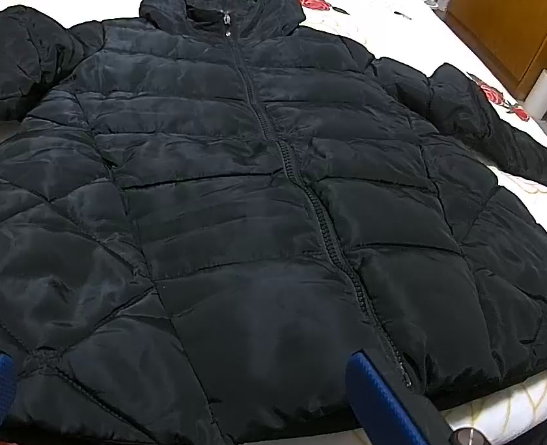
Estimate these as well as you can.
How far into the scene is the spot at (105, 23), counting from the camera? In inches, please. It's about 17.5 in away.
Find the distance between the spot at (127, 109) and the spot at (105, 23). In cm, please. Best guess: 20.2 cm.
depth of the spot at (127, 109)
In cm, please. 34.2 cm from the camera.
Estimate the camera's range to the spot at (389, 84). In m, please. That's 0.493 m.
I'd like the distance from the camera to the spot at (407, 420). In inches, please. Somewhere near 3.2 in.
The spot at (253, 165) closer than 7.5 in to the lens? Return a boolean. false
